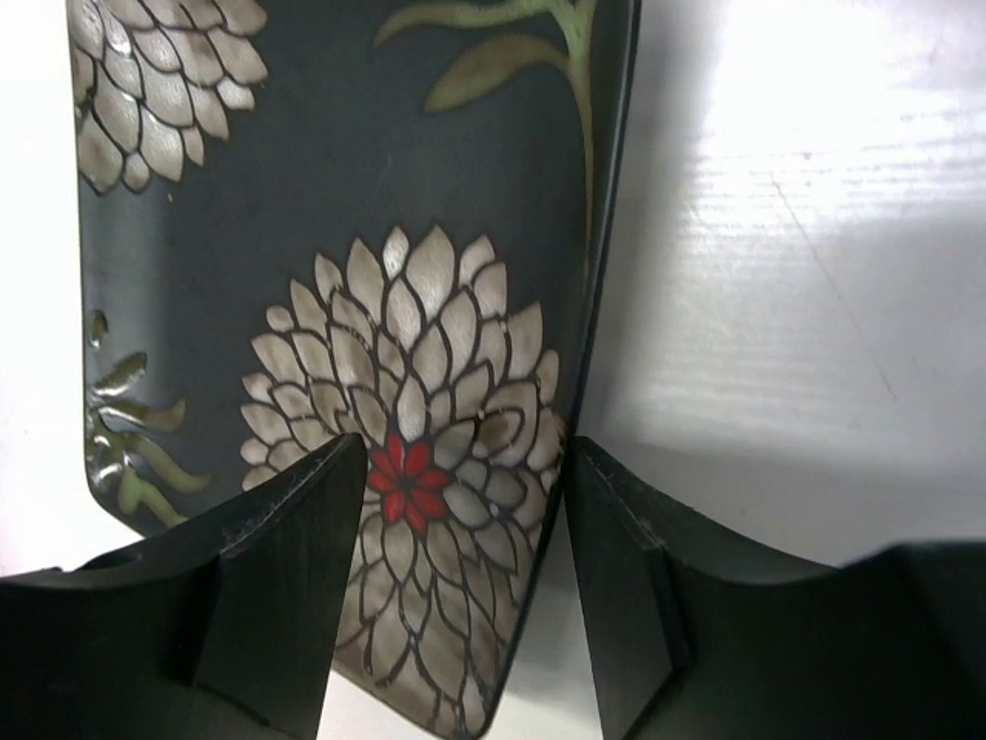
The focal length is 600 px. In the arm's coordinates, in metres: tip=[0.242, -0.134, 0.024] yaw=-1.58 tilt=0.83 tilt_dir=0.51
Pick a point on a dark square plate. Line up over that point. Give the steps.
Dark square plate: at (339, 262)
Where the gripper would land: (465, 447)
Error right in the image ≈ -0.037 m
Error up in the image ≈ 0.045 m
Image right, in the arm's axes = (cos(yaw), sin(yaw)) = (cos(-1.58), sin(-1.58)) = (-0.009, -1.000)
Image up, in the arm's axes = (-sin(yaw), cos(yaw)) = (1.000, -0.009)
Move = error right × image right + error up × image up = -0.037 × (-0.009, -1.000) + 0.045 × (1.000, -0.009) = (0.045, 0.037) m
New position = tip + move = (0.242, -0.134) + (0.045, 0.037) = (0.287, -0.097) m
Length of the move = √(0.045² + 0.037²) = 0.058 m
Already lined up (within 0.02 m)? 0.058 ≥ 0.02, so no
